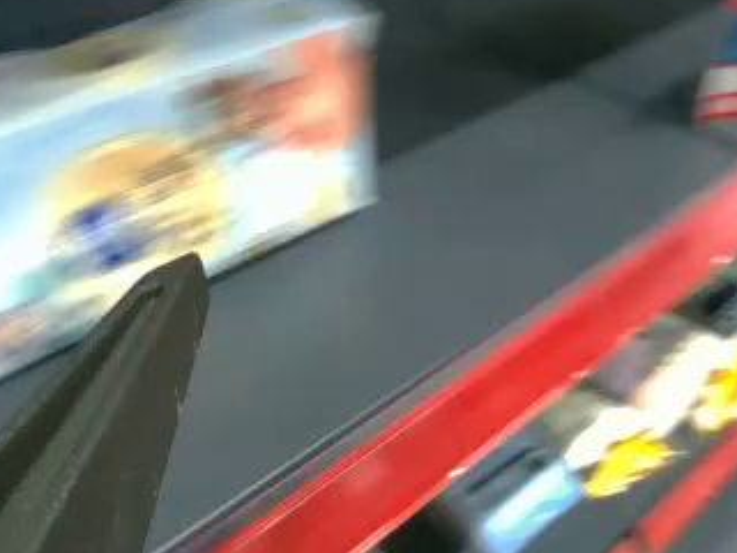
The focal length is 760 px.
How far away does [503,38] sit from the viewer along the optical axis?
0.57m

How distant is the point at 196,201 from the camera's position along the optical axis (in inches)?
13.18

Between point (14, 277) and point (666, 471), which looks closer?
point (14, 277)

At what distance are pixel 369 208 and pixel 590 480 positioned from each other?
1.508ft

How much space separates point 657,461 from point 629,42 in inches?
16.73

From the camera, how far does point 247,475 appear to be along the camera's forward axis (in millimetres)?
282

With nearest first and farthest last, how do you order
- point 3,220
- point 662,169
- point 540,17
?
point 3,220 → point 662,169 → point 540,17

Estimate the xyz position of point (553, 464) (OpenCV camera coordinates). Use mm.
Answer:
(179, 182, 711)

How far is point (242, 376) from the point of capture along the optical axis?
0.32m

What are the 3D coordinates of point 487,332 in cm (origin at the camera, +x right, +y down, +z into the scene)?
(5.1, 2.5, 32.4)

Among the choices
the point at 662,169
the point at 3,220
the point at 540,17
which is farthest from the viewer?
the point at 540,17

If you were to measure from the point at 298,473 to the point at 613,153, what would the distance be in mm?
268

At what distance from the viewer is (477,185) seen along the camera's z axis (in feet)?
1.36

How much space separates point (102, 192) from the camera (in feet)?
1.02

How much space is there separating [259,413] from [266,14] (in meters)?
0.17

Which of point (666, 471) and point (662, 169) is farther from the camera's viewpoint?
point (666, 471)

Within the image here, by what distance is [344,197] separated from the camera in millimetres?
381

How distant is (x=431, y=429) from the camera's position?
0.30 metres

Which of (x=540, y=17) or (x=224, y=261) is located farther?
(x=540, y=17)

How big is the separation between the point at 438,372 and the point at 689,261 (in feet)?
0.56

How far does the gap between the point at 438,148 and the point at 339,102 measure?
11.4cm

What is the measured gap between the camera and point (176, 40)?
0.32 metres

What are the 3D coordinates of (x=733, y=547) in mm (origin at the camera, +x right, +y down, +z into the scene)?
(540, 401, 1051)
